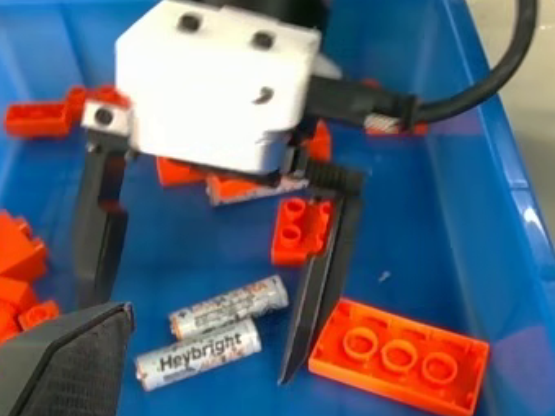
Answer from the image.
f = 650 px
delta depth pixel (118,163) vs pixel (149,110)? Give it in millimeters.
Answer: 47
delta depth pixel (413,160) vs pixel (173,325)? Give it in millimeters.
Answer: 59
Is pixel (61,5) less than 200 mm from the camera? Answer yes or no.
Answer: no
What distance is pixel (177,201) from the camera at? Give it in millimeters.
Answer: 291
I'd like the distance from the camera to pixel (13,181). Give it in millimeters.
Answer: 303
